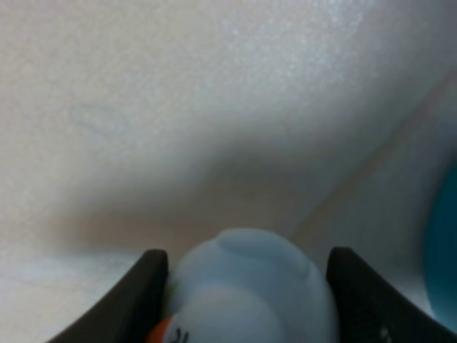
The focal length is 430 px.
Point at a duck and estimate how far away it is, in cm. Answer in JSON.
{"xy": [246, 286], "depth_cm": 9.9}
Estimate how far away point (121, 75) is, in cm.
12.9
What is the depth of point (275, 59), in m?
0.132
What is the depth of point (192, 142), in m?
0.135
